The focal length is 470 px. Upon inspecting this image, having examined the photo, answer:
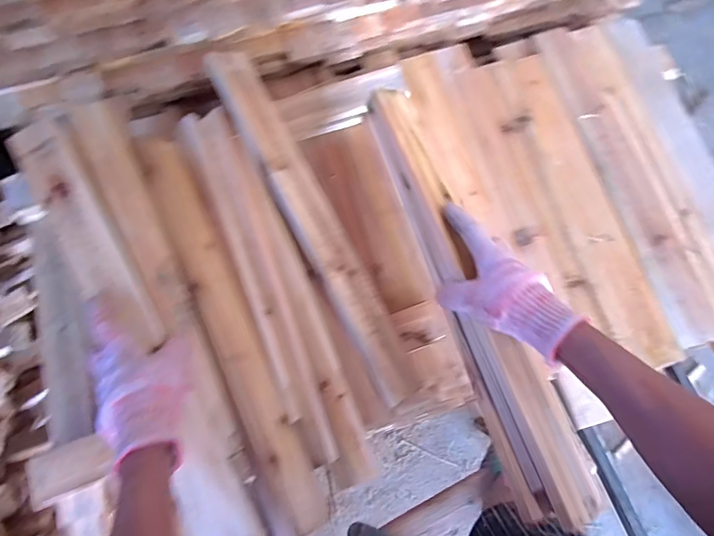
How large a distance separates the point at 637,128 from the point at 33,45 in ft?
2.587

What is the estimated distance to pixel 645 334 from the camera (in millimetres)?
601

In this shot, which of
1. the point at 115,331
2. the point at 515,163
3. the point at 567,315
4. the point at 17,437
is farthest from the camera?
the point at 17,437

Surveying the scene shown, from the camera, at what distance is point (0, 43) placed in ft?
1.737

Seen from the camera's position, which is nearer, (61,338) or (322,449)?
(322,449)

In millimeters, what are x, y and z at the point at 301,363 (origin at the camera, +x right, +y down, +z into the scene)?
(-64, 111, 543)

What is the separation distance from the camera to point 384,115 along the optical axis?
1.828ft

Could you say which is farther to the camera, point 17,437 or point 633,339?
point 17,437

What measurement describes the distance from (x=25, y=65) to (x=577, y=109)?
728 mm

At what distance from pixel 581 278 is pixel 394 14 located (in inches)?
17.86

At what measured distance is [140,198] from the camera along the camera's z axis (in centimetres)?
55.6

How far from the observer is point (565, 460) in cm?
43.8

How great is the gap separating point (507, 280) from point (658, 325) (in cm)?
30.7

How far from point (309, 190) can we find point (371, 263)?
132 mm

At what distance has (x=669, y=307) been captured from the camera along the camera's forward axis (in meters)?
0.614

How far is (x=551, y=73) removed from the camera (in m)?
0.701

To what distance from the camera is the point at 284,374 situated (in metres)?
0.535

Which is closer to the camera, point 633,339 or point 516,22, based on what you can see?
point 633,339

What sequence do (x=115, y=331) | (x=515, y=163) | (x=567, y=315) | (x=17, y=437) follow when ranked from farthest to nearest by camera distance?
1. (x=17, y=437)
2. (x=515, y=163)
3. (x=115, y=331)
4. (x=567, y=315)

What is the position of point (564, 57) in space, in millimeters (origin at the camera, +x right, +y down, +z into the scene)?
(309, -313, 701)

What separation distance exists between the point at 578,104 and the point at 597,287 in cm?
27.2

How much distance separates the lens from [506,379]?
1.495ft

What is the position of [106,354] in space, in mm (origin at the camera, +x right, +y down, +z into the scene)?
(-234, 81, 438)
